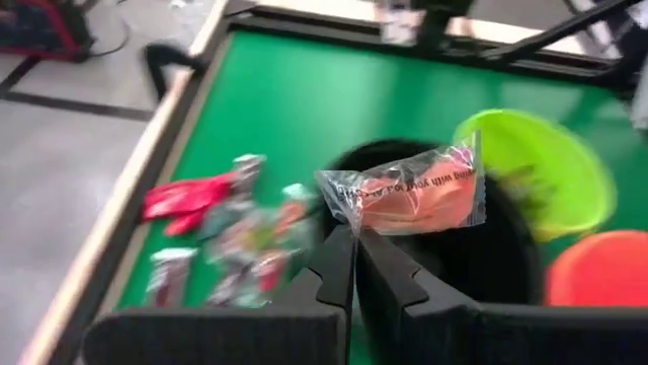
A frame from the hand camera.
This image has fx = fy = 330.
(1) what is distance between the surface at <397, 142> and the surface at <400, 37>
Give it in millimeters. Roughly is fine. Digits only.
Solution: 390
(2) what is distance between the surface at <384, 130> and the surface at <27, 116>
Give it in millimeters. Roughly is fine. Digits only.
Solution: 1795
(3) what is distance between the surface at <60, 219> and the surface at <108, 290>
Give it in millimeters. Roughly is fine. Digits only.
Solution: 1227
